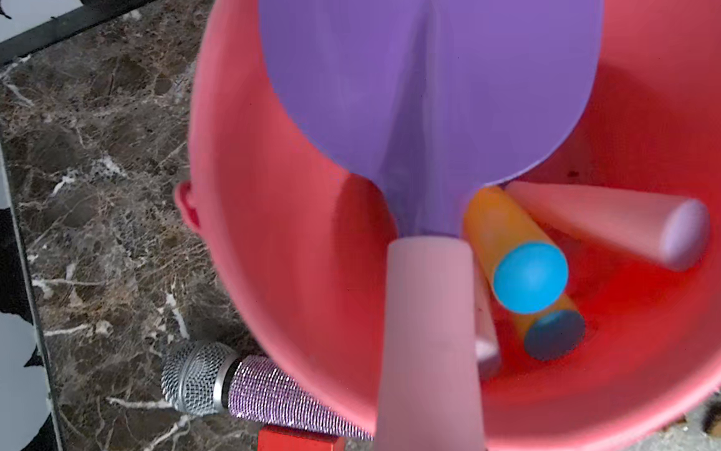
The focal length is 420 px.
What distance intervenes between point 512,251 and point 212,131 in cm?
11.2

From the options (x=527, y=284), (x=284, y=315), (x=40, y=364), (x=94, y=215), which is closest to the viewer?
(x=527, y=284)

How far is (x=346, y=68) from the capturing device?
9.5 cm

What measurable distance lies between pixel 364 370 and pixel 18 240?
18.75 inches

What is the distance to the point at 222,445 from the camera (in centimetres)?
35.3

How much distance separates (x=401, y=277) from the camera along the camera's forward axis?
3.29 inches

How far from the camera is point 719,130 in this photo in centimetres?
14.1

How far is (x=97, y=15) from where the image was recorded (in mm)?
422

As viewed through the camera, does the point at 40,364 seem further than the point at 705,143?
Yes

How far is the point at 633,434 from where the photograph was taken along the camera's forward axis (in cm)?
11.3

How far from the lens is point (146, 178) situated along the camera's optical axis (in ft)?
1.272

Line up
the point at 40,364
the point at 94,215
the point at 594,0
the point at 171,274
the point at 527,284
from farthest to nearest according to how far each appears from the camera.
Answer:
the point at 40,364 → the point at 94,215 → the point at 171,274 → the point at 527,284 → the point at 594,0

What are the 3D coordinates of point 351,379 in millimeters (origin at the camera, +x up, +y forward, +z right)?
(-50, 145, -2)

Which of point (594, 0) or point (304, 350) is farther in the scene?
point (304, 350)

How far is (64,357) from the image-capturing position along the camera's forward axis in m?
0.401

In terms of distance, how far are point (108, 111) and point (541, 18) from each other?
404mm

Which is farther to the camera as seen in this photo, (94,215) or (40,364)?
(40,364)

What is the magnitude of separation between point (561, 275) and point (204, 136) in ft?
0.431

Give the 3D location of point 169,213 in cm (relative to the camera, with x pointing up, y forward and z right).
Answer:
(0.9, 37.9, -15.6)

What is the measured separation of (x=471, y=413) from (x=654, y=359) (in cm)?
9.1

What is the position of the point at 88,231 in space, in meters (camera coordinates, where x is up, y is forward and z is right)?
(-0.006, 0.401, -0.231)

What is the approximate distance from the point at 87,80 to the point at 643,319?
45.7 centimetres

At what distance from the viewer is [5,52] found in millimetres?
456
